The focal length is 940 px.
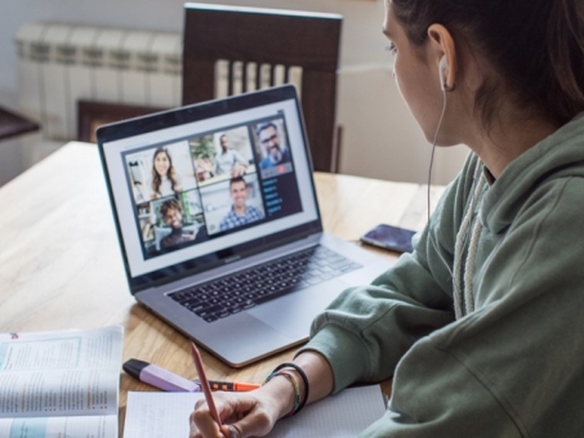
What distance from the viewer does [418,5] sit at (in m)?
0.90

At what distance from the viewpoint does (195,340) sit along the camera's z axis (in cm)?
120

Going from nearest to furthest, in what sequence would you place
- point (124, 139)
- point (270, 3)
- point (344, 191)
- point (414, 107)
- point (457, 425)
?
point (457, 425), point (414, 107), point (124, 139), point (344, 191), point (270, 3)

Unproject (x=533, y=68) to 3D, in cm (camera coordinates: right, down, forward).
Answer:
(22, -14, 86)

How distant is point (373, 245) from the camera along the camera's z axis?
4.94 ft

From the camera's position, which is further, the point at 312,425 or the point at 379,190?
the point at 379,190

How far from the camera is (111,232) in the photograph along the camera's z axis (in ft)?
4.97

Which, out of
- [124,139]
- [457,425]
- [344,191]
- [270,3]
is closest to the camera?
[457,425]

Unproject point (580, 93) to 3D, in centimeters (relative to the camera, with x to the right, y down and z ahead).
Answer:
(26, -11, 84)

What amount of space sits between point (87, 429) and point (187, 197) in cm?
43

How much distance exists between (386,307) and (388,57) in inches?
64.7

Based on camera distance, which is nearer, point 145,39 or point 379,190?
point 379,190

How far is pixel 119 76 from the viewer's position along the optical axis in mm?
2796

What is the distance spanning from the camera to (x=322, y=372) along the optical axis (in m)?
1.08

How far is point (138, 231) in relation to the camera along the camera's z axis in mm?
1302

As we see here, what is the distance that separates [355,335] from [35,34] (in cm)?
198

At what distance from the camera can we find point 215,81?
1.91 m

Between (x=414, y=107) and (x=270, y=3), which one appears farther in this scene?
(x=270, y=3)

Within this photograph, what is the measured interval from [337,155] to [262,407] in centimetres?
181

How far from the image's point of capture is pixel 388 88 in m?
2.71

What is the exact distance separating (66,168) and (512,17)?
1122 millimetres

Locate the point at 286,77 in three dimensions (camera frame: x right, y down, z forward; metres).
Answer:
(-0.01, -0.28, 1.86)

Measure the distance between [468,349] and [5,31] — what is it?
2.50 meters
